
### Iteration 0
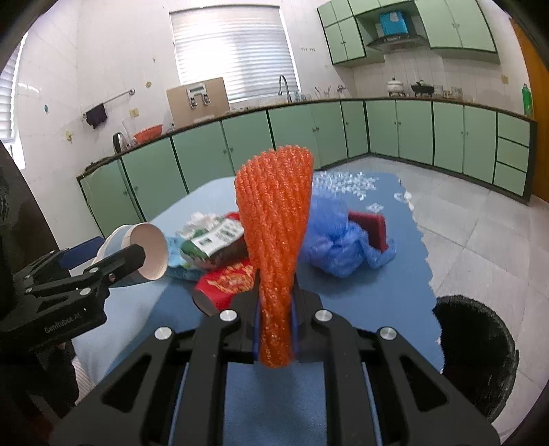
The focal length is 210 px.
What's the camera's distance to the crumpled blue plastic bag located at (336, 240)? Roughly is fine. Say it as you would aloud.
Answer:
twenty centimetres
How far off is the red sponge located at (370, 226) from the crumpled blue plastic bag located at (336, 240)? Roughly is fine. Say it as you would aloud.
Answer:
four centimetres
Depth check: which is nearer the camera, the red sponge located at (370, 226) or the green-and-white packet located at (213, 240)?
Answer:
the red sponge

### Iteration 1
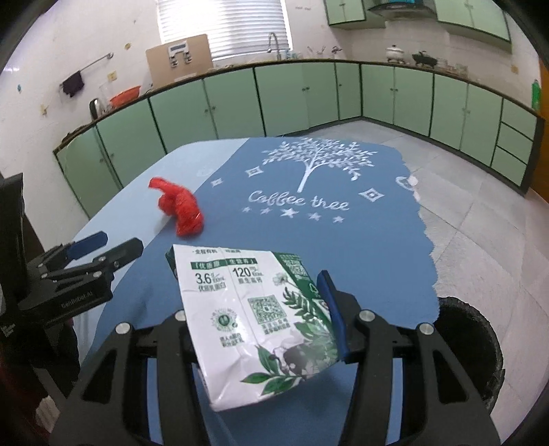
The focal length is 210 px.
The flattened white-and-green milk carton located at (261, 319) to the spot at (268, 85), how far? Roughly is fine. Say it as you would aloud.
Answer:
one hundred eighty-eight centimetres

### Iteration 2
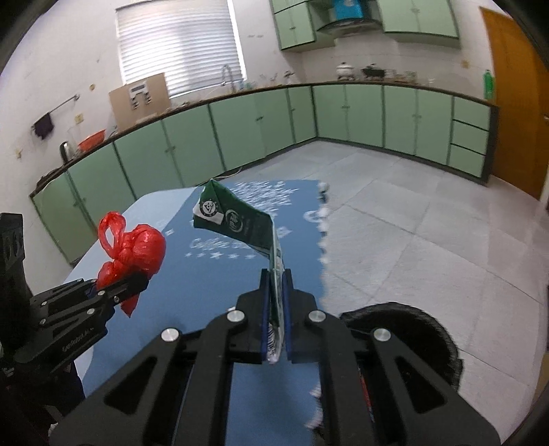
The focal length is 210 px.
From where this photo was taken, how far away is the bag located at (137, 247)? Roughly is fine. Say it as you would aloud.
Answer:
fifteen centimetres
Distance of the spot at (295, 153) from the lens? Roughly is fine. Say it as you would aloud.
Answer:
two hundred twenty-three centimetres
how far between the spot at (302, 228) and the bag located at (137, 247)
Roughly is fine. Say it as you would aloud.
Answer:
twenty-five centimetres
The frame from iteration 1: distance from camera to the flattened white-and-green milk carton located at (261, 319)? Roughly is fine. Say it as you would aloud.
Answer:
eight centimetres
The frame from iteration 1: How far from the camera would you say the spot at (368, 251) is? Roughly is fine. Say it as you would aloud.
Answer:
nineteen centimetres
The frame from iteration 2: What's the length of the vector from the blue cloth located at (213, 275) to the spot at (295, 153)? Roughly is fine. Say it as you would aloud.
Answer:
two hundred fifteen centimetres
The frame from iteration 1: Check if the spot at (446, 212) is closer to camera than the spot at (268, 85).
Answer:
yes
